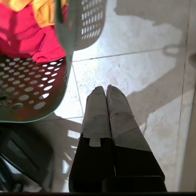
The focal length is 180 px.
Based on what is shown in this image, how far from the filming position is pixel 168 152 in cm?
69.6

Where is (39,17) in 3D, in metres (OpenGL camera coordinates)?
(-0.118, 0.161, -0.344)

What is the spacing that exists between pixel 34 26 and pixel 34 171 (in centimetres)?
36.4

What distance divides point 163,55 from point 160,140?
0.326 m

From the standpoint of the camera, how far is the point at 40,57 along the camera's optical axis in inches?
16.50

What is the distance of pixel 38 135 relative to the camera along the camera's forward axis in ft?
2.156

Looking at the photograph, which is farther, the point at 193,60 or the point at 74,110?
the point at 74,110

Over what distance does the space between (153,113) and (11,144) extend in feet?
1.491

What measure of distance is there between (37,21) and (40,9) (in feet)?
0.094

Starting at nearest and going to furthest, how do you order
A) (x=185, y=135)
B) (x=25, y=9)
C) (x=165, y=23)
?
(x=25, y=9)
(x=165, y=23)
(x=185, y=135)

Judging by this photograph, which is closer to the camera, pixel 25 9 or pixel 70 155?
pixel 25 9

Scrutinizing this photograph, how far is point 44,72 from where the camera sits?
378 millimetres

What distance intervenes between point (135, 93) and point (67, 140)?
31.9 centimetres

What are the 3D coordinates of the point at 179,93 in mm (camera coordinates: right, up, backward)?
(262, 15, -573)

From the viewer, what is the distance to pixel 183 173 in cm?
74.1

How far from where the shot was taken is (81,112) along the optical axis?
2.048 ft

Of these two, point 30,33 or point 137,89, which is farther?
point 137,89

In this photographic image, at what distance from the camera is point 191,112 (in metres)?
0.608

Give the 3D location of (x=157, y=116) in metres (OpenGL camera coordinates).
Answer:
(0.208, -0.066, -0.618)

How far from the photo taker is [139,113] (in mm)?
614

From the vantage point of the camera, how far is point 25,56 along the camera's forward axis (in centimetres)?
43.0

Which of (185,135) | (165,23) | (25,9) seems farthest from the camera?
(185,135)

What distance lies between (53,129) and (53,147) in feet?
0.303
